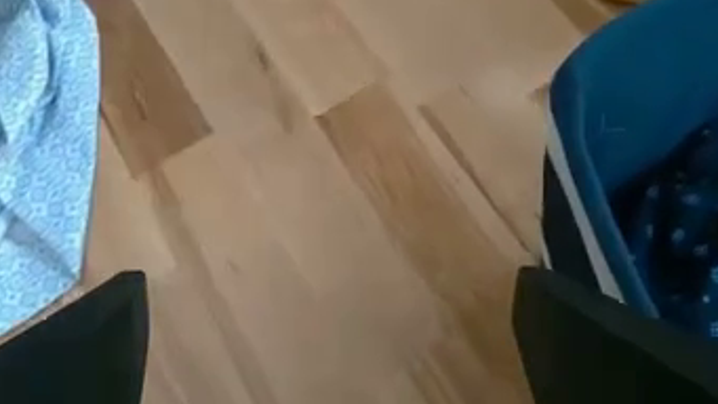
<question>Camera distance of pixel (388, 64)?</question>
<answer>346 mm</answer>
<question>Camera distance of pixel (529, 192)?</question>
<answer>323 mm</answer>
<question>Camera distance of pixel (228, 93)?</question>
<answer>341 mm</answer>
